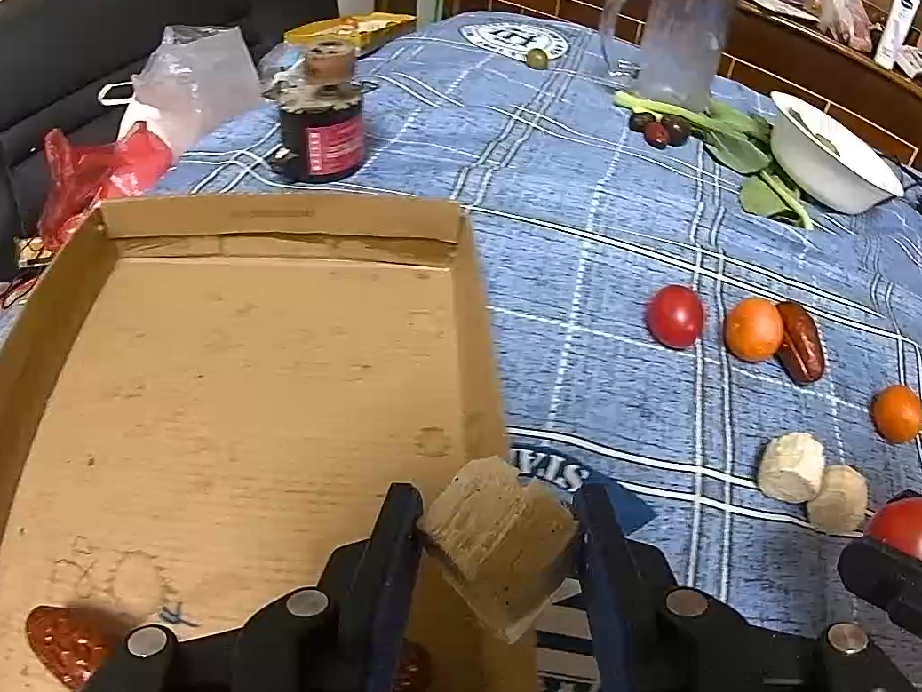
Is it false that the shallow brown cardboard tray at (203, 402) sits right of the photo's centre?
yes

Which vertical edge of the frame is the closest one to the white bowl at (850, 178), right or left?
right

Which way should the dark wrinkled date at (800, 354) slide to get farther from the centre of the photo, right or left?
right

